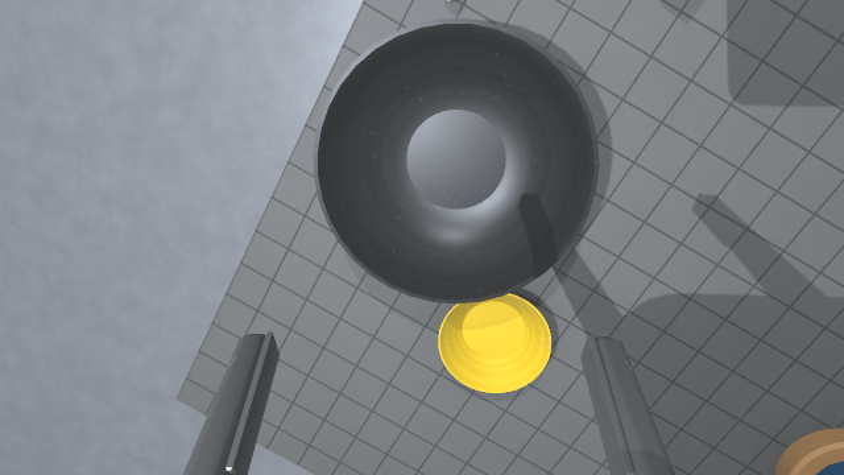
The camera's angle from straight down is 17°.
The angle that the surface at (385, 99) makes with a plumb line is 49°.
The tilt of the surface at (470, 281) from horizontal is 65°.
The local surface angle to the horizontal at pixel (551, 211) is 52°.
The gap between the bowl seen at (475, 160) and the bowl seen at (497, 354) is 0.013 m.
